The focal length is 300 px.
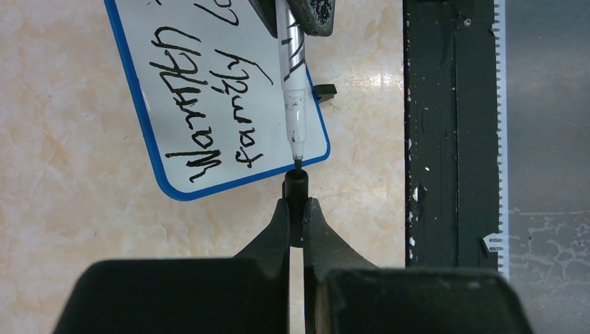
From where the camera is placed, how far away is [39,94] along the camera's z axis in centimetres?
38.1

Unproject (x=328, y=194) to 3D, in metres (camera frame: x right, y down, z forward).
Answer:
(0.037, 0.035, 0.385)

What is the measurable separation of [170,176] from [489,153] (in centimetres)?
37.8

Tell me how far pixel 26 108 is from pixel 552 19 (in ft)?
2.259

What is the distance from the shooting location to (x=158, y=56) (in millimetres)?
224

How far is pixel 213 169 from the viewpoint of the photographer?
0.777 ft

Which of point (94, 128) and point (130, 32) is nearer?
point (130, 32)

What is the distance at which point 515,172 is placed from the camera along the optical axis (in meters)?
0.383

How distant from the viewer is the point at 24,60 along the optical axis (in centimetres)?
38.1

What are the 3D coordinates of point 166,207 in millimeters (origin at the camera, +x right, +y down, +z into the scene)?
(-169, 51, 382)

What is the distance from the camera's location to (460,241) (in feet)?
1.246

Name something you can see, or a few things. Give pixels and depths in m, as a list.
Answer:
- marker (295, 104): 0.119 m
- black cap (296, 186): 0.133 m

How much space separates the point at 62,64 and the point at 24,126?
93 millimetres

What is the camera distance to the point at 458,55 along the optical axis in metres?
0.385

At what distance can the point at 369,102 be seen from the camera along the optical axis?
0.388 metres

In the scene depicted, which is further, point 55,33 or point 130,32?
point 55,33

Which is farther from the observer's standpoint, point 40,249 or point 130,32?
point 40,249

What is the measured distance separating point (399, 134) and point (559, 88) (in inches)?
8.56
